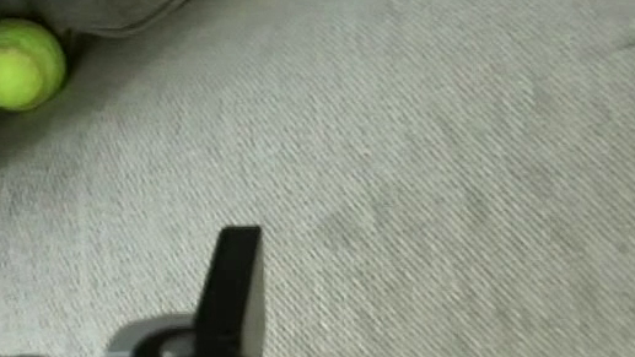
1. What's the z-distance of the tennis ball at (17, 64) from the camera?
About 62.3 centimeters.
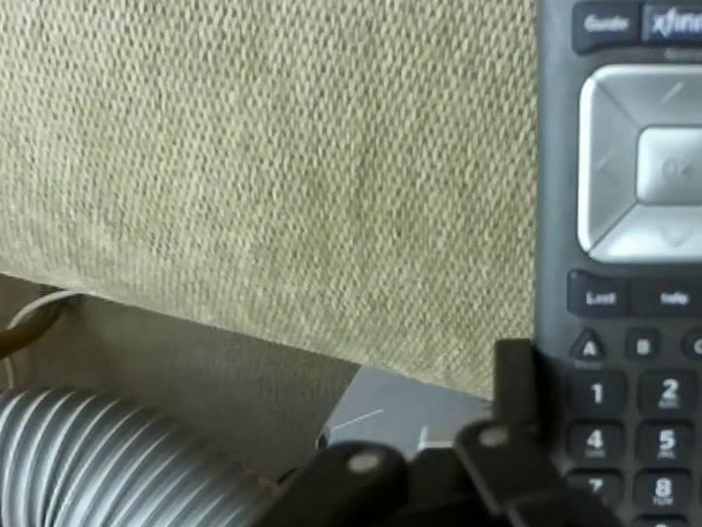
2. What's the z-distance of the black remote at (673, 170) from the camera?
About 14.4 centimeters.
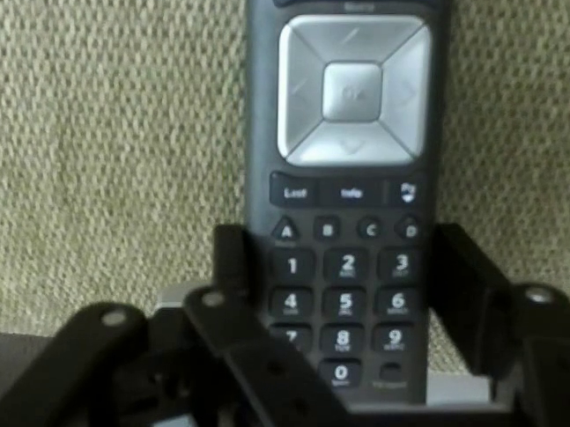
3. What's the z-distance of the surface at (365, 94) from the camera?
About 15.3 centimeters.
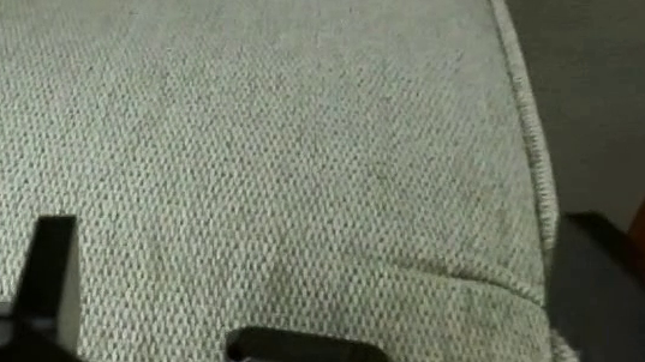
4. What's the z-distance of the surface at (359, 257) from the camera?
About 33.7 centimeters.
